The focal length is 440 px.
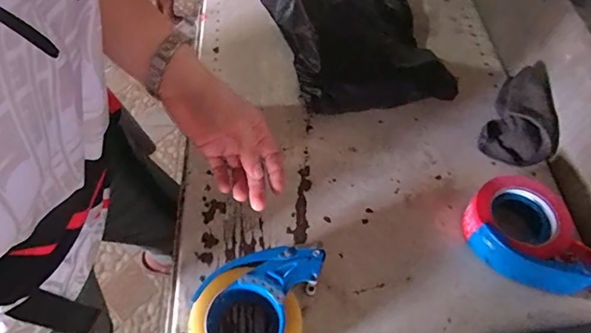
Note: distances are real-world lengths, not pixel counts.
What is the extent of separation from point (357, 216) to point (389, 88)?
0.211 m

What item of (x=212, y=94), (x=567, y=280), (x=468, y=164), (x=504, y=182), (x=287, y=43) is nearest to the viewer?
(x=212, y=94)

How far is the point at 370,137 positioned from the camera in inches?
26.86

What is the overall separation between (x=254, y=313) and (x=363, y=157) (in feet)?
0.911

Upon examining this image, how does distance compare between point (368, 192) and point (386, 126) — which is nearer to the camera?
point (368, 192)

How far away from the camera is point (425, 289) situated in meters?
0.557

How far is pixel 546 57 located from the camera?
27.96 inches

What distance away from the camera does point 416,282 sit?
22.09 inches

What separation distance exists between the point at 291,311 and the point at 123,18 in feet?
1.078

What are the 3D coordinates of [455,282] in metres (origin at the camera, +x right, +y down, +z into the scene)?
(0.197, 0.143, 0.564)

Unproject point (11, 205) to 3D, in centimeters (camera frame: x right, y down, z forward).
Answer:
(-14.9, 2.0, 22.4)

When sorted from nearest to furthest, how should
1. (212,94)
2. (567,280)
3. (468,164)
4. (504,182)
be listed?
(212,94), (567,280), (504,182), (468,164)

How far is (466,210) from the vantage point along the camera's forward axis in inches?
23.32

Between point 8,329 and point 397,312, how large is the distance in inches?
16.17

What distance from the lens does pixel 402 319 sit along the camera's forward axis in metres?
0.533

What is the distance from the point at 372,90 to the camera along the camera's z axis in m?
0.668

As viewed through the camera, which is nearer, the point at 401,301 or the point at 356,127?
the point at 401,301

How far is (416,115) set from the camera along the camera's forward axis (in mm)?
719

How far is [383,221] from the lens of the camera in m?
0.603

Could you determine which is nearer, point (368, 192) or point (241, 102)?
point (241, 102)

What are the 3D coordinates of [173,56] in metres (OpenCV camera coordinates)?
(-0.111, -0.100, 0.395)

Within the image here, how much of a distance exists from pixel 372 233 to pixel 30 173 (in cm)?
44.1

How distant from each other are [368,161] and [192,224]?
0.268 meters
